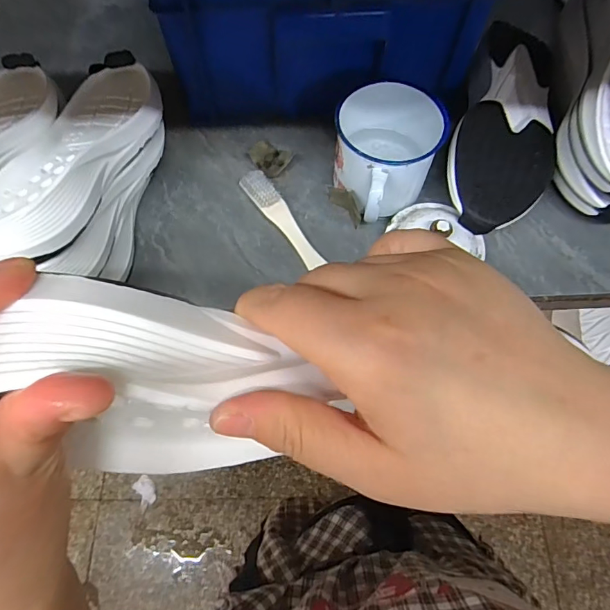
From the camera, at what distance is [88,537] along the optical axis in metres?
1.232

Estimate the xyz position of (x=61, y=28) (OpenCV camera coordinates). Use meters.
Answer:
(-0.331, -0.377, 0.613)

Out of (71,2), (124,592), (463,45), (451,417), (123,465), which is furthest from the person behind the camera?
(124,592)

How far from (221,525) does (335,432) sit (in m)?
1.266

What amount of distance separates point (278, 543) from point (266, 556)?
0.72 inches

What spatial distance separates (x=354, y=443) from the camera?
0.136m

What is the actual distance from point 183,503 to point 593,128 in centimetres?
126.7

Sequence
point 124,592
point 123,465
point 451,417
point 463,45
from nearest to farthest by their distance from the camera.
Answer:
point 451,417
point 123,465
point 463,45
point 124,592

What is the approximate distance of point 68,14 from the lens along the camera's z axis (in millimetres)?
625

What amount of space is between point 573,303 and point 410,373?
434 mm

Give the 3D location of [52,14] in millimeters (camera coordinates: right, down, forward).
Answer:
(-348, -401, 621)

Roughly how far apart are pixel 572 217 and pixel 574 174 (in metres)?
0.050

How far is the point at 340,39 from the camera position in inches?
17.92

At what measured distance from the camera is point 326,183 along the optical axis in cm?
52.0

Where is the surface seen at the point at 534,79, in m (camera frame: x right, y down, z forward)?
(0.260, -0.256, 0.510)

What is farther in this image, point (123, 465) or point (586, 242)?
point (586, 242)

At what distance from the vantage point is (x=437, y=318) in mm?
130

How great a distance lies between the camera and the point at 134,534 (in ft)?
4.049

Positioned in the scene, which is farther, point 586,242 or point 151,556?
point 151,556

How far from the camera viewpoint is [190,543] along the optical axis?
1.215m

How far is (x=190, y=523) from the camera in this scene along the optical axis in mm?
1239

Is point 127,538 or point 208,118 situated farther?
point 127,538

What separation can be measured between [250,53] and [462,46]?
225 mm
